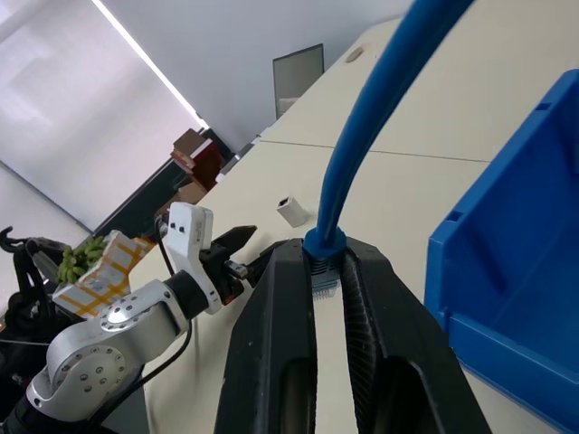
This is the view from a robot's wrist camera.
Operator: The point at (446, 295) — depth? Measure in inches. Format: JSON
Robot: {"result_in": 6.9}
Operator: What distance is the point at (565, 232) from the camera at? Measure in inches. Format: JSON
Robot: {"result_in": 8.8}
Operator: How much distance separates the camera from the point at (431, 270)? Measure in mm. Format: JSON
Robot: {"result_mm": 174}
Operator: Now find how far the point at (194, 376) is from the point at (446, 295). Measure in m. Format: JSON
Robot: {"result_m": 0.270}
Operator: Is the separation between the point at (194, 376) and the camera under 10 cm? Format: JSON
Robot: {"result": false}
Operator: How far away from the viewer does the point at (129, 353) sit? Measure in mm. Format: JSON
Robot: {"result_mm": 305}
